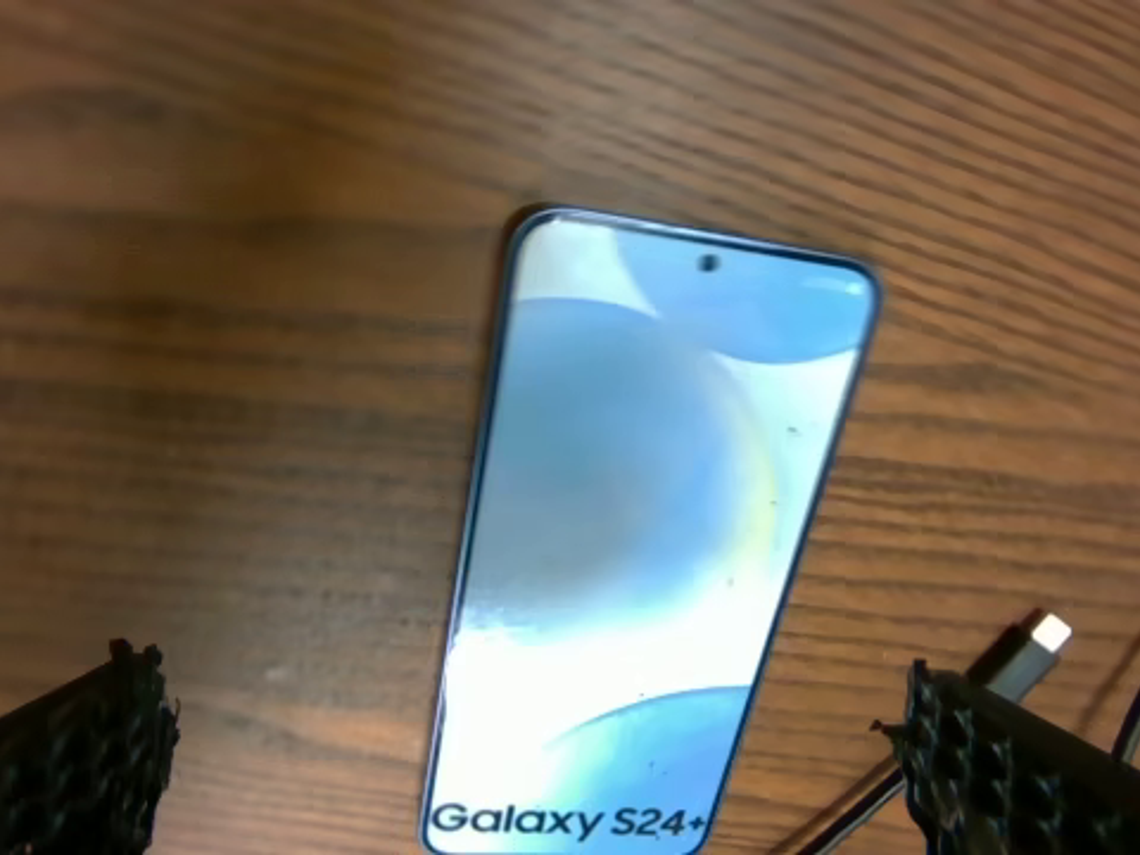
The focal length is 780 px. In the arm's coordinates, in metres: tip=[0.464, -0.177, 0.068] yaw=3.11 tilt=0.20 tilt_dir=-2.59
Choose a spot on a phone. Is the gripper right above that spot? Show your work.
Phone: at (680, 333)
Spot straight below the gripper: (484, 484)
Offset right in the image ≈ 0.039 m
Offset up in the image ≈ 0.030 m
Image right, in the arm's axes = (cos(yaw), sin(yaw)) = (cos(3.11), sin(3.11)) = (-1.000, 0.032)
Image up, in the arm's axes = (-sin(yaw), cos(yaw)) = (-0.032, -1.000)
Move = offset right · image right + offset up · image up = 0.039 · (-1.000, 0.032) + 0.030 · (-0.032, -1.000) = (-0.040, -0.029) m
Goal = tip + move = (0.464, -0.177) + (-0.040, -0.029) = (0.424, -0.206) m
Length of the move = √((-0.040)² + (-0.029)²) = 0.049 m
Lined up (within 0.02 m)? 0.049 ≥ 0.02, so no
